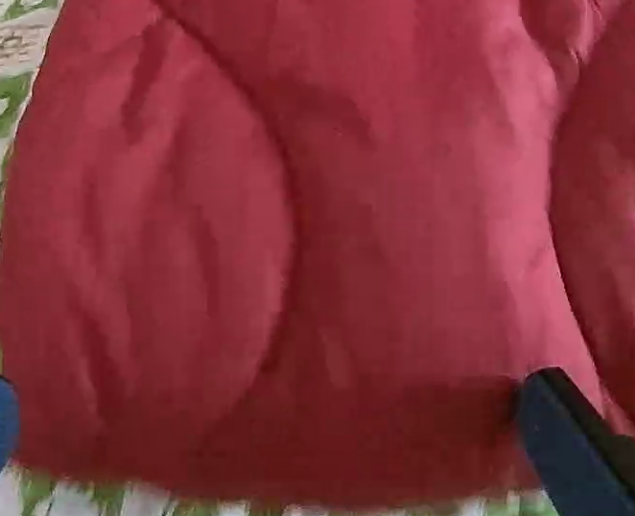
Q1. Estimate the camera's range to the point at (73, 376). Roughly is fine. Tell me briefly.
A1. Roughly 13 cm.

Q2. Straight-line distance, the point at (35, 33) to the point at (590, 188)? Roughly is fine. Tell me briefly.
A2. roughly 29 cm

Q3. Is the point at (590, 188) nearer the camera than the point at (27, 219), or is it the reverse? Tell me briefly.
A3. Going with the point at (590, 188).

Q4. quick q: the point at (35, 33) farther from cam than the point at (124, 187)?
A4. yes

